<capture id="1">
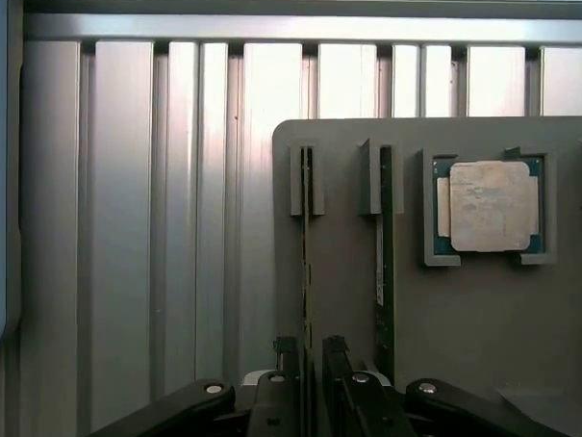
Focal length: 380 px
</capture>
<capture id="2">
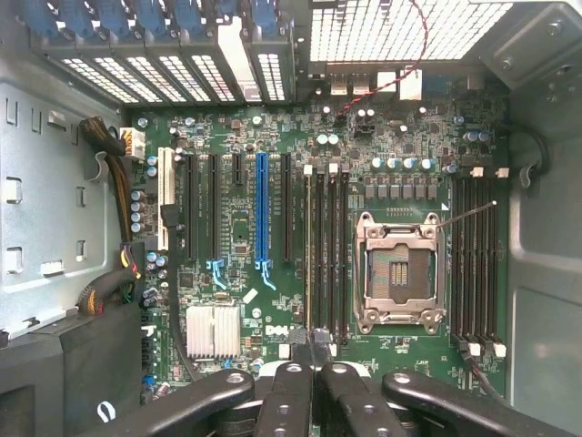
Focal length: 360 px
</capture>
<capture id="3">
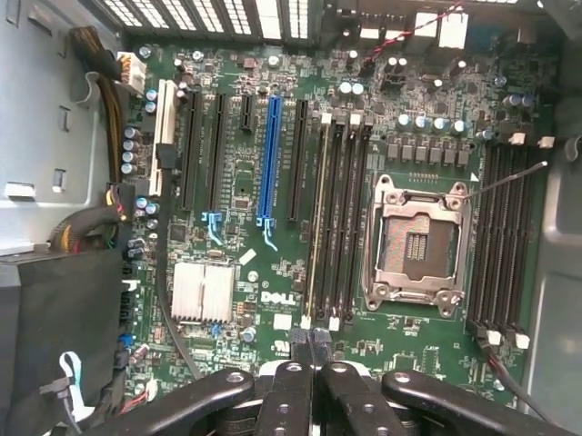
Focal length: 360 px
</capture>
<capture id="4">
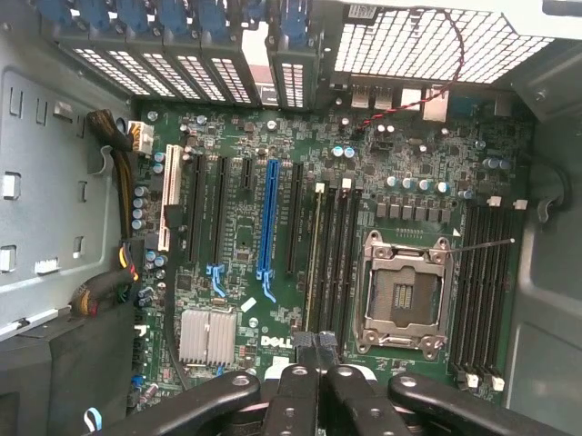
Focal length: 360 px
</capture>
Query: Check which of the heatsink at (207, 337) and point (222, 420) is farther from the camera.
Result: the heatsink at (207, 337)
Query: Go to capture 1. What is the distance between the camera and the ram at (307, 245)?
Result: 17.6 cm
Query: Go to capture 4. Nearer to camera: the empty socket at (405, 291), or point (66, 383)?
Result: point (66, 383)
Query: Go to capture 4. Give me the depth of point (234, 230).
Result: 30.0 cm
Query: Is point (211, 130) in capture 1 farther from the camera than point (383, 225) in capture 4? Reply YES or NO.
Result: NO
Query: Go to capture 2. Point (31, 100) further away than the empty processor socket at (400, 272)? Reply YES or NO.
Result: NO
